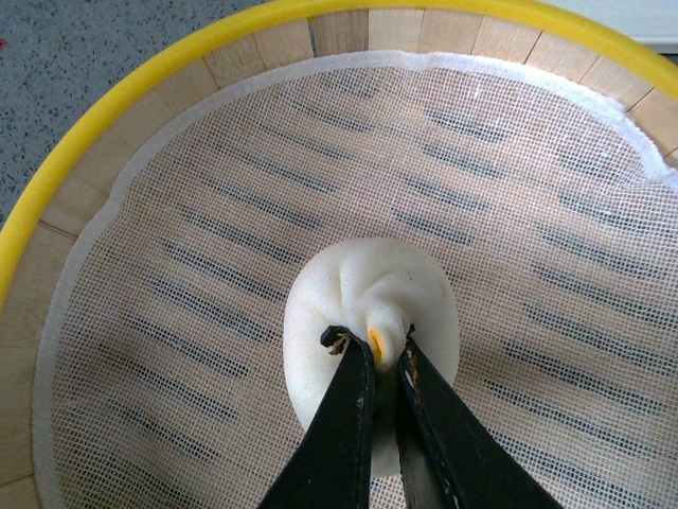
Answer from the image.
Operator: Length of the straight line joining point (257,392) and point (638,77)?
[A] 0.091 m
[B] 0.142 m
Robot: [B] 0.142 m
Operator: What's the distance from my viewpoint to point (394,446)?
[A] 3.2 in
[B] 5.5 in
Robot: [A] 3.2 in
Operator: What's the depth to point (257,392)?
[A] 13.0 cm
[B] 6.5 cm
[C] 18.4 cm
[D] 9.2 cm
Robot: [A] 13.0 cm
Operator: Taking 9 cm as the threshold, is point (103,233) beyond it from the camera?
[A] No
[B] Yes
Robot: [B] Yes
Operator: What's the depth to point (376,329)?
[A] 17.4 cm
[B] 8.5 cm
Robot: [B] 8.5 cm
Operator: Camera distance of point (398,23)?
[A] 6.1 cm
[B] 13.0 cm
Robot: [B] 13.0 cm
